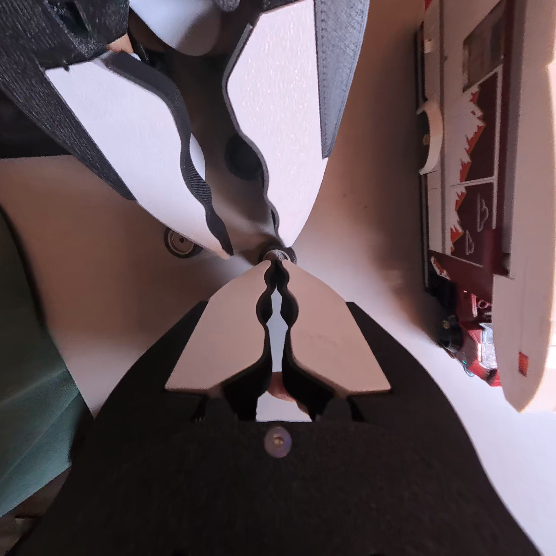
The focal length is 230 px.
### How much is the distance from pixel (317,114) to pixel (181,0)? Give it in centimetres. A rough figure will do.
5 centimetres

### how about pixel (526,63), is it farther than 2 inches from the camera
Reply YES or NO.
YES

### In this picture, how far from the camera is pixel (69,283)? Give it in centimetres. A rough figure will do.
18 centimetres

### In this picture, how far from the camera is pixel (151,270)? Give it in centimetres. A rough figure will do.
17 centimetres

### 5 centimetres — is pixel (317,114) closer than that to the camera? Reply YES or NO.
NO

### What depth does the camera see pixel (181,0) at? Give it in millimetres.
68 millimetres

